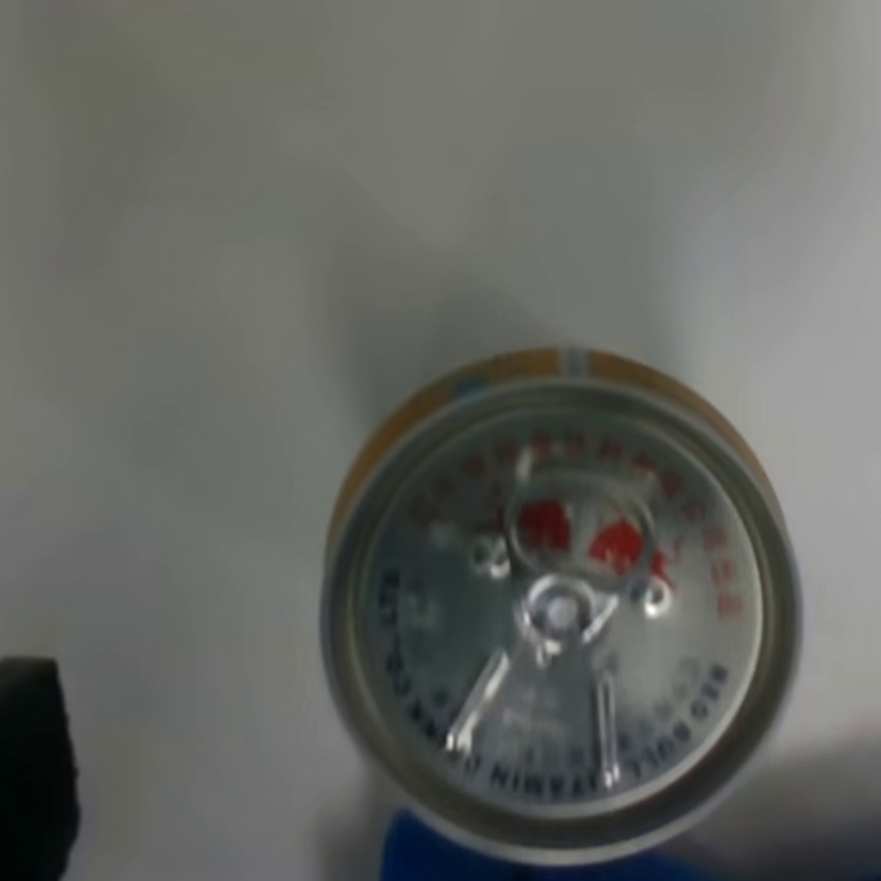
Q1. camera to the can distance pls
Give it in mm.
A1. 141

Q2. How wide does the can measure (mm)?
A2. 58

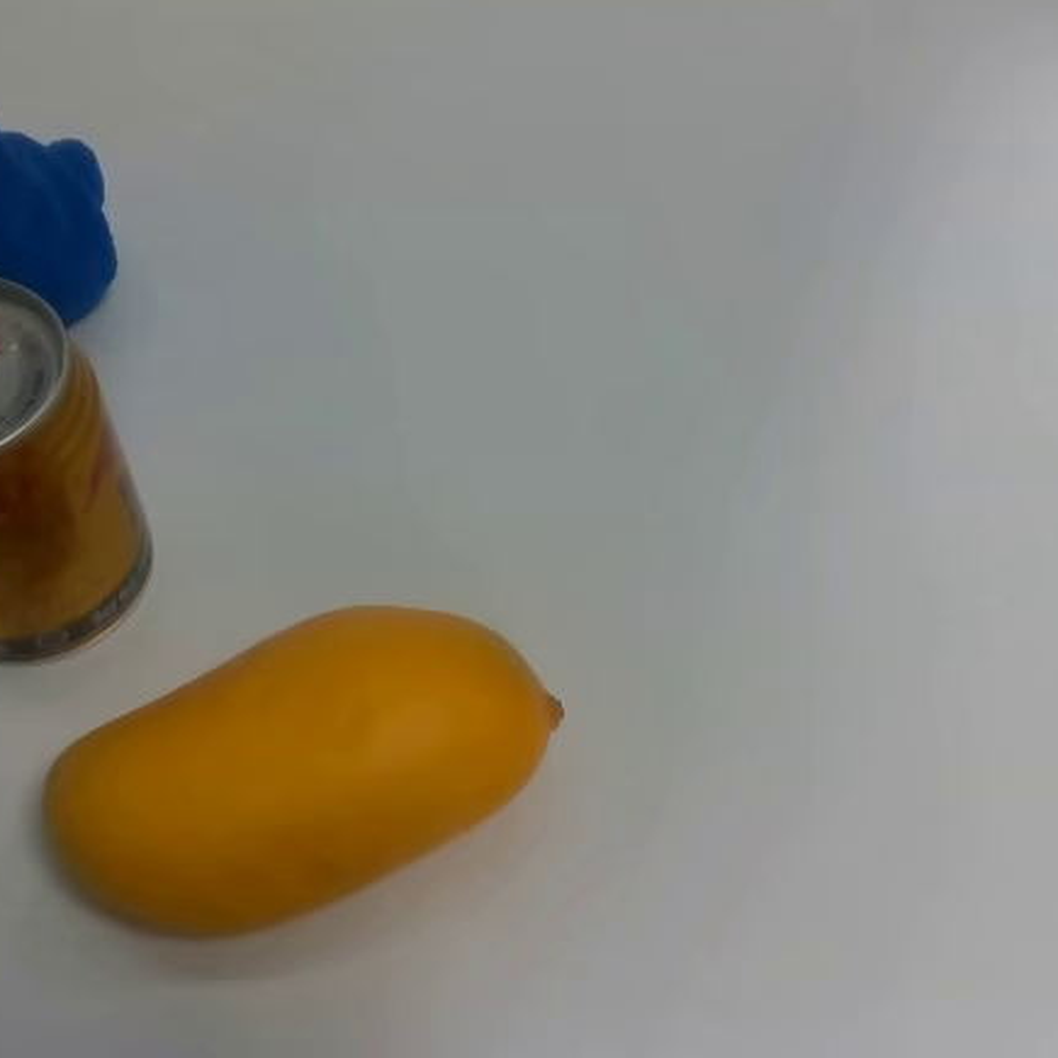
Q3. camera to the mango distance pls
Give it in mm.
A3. 347

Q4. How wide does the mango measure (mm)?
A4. 64

